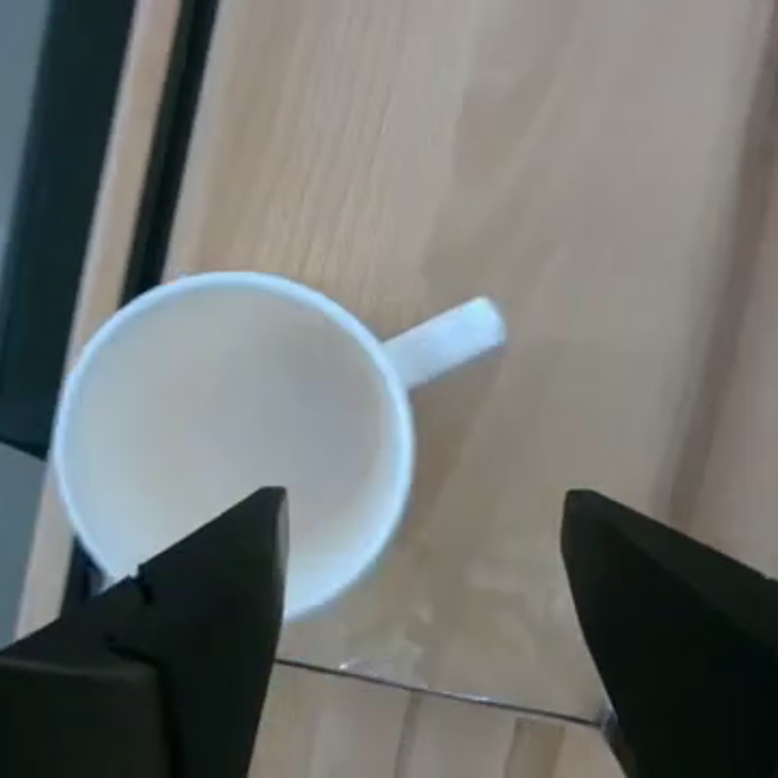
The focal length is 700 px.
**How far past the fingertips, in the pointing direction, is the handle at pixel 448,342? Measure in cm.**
7.7 cm

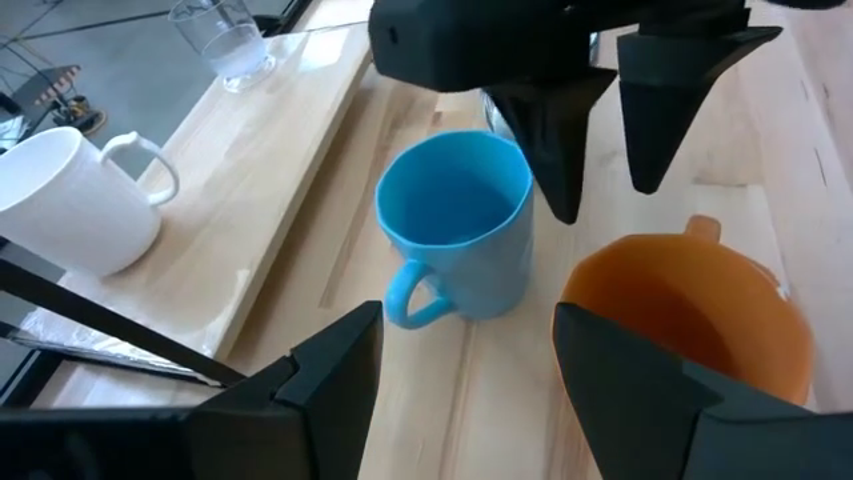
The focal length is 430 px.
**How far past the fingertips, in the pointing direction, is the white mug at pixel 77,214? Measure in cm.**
18.6 cm

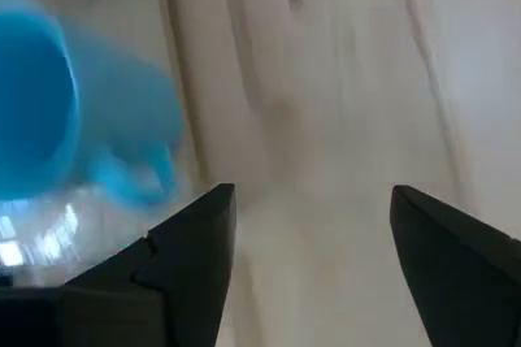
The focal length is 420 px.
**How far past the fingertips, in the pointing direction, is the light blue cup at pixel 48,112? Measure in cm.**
11.6 cm

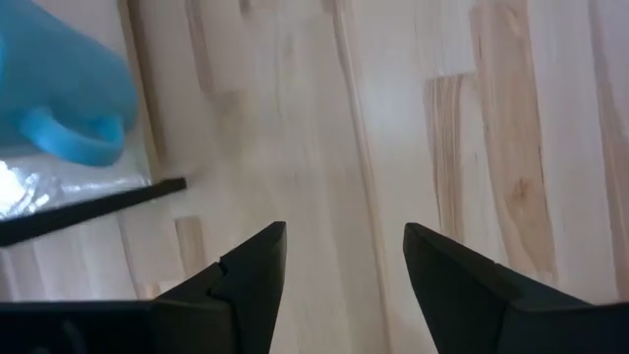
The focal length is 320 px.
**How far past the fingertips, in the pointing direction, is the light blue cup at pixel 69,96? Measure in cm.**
6.3 cm

